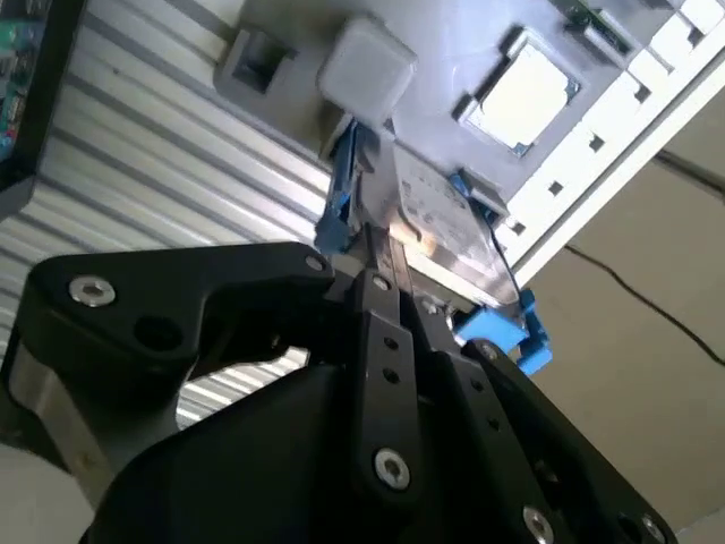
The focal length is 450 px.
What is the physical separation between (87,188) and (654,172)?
4.208 feet

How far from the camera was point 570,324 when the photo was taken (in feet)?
4.67

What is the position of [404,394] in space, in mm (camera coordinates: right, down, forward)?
(8, 23, 81)

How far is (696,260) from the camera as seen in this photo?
4.260 ft

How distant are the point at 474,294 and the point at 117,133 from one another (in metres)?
0.27

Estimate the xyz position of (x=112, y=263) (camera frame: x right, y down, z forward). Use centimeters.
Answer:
(-4.4, -0.1, 7.9)

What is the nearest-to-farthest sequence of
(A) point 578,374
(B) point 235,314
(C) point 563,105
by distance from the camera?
(B) point 235,314, (C) point 563,105, (A) point 578,374

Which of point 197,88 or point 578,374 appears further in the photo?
point 578,374

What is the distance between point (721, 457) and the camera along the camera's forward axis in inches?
73.26

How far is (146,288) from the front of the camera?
7.8 centimetres

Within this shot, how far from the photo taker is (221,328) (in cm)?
9.4

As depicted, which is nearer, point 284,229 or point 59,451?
point 59,451

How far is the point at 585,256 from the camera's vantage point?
1.28 meters

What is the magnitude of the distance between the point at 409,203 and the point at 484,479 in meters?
0.16

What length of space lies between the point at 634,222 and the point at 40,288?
1423 millimetres

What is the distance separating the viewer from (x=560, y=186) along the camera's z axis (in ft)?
1.08

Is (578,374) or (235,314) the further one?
(578,374)

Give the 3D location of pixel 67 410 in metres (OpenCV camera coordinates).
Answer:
(-0.045, 0.022, 0.068)

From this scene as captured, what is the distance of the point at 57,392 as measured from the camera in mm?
70

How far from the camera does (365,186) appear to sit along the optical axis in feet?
0.66

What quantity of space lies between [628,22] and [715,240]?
51.85 inches

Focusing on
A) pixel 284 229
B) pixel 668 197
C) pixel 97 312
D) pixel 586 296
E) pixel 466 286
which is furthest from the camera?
pixel 586 296

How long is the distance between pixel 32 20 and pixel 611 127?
367 mm
